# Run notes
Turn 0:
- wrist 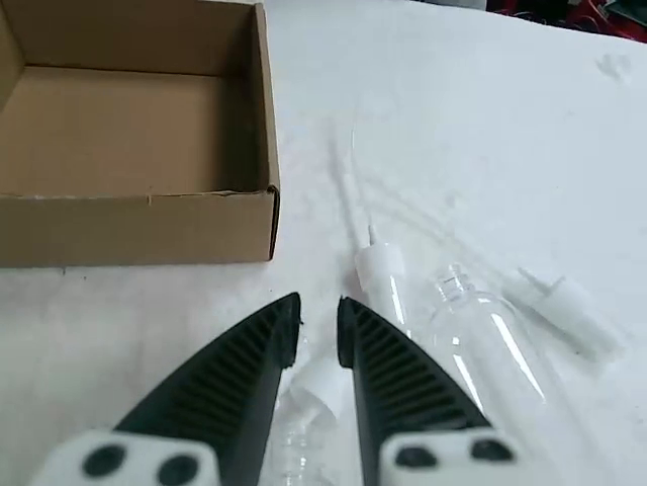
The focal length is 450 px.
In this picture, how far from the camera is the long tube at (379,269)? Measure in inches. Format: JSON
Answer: {"estimate_in": 8.6}
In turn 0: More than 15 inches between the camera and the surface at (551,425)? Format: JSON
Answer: {"estimate": false}
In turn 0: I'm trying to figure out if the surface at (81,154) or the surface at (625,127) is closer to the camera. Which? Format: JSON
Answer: {"estimate": "surface at (81,154)"}
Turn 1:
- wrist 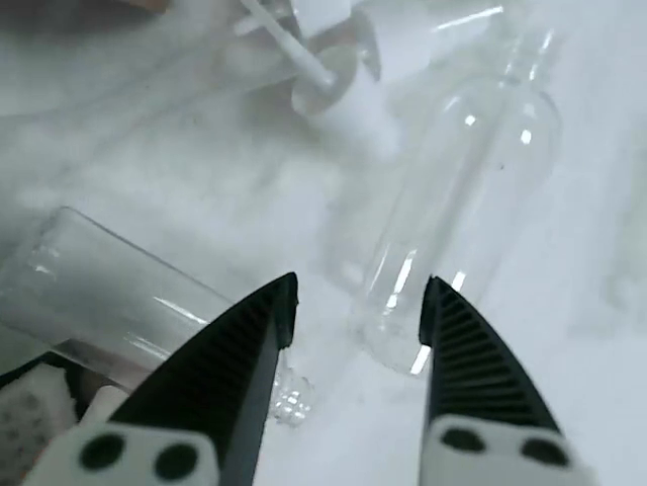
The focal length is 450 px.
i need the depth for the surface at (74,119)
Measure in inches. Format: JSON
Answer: {"estimate_in": 6.1}
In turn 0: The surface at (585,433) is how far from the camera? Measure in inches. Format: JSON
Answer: {"estimate_in": 7.7}
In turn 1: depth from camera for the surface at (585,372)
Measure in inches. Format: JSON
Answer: {"estimate_in": 8.4}
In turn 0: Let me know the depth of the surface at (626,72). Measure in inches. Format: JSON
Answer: {"estimate_in": 15.3}
